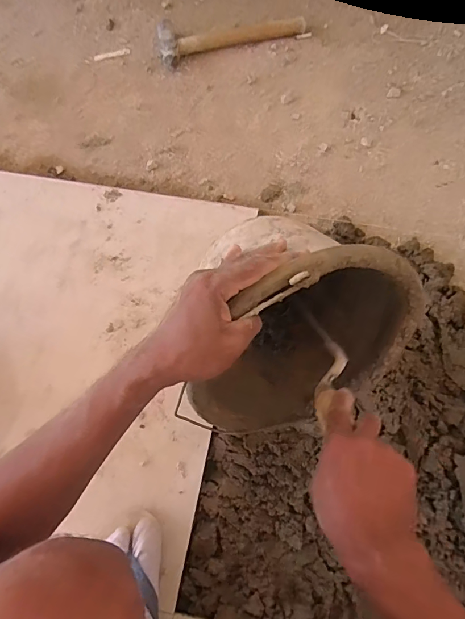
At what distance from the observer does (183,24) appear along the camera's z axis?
87.6 centimetres

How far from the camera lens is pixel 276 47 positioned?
0.874 meters

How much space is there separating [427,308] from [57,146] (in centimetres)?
73.9

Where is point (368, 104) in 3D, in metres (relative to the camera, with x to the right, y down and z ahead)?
(0.261, -0.396, 0.813)

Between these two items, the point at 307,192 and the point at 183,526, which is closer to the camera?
the point at 183,526

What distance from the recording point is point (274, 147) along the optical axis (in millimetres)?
793

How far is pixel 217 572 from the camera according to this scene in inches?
21.57

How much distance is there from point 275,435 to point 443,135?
62.4cm

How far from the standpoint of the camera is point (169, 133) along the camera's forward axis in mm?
823

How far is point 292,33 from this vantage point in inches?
34.36

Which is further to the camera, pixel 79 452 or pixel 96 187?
pixel 96 187

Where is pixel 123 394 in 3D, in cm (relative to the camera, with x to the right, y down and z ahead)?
(-8.5, 6.6, 32.6)

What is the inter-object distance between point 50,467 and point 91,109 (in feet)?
2.486

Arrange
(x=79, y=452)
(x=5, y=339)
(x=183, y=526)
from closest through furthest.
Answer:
(x=79, y=452)
(x=183, y=526)
(x=5, y=339)

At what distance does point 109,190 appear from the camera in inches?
29.27

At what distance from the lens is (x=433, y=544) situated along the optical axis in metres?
0.562

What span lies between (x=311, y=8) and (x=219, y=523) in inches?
39.59

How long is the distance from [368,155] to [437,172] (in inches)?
4.99

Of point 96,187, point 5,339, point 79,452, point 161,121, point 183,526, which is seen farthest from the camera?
point 161,121

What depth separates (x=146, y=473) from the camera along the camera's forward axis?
59.0 centimetres

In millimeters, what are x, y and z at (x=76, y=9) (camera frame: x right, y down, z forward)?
(-345, -663, 933)

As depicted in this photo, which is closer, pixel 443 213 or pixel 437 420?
pixel 437 420

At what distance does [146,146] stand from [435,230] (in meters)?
0.555
